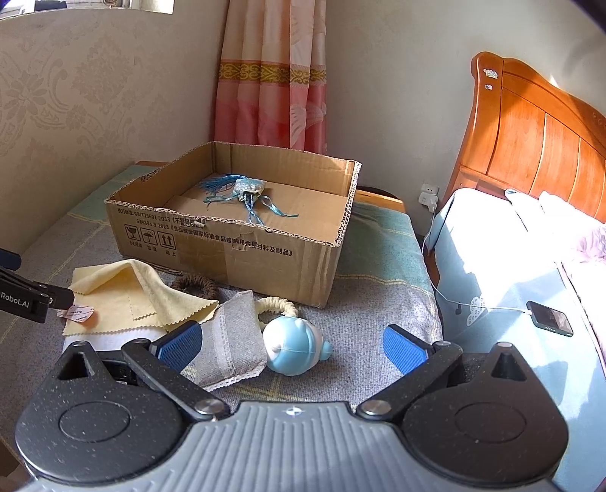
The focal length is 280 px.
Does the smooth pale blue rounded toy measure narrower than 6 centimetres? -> Yes
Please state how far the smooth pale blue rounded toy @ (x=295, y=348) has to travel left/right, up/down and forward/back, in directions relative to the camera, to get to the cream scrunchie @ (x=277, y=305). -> Left 1.7 centimetres, up 2.0 centimetres, forward 6.9 centimetres
